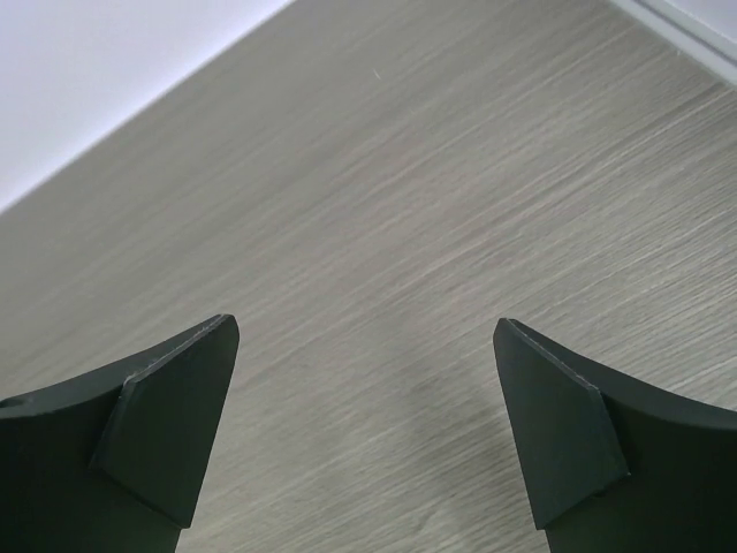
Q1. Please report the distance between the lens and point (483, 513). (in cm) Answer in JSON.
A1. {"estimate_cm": 24.0}

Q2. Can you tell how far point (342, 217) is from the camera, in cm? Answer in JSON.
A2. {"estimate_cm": 36.2}

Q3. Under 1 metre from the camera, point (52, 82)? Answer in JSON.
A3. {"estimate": true}

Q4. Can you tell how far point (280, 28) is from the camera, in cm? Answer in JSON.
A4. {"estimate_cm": 51.5}

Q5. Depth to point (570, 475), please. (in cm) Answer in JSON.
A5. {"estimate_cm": 9.4}

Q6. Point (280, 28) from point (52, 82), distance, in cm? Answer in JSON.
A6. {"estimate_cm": 27.2}

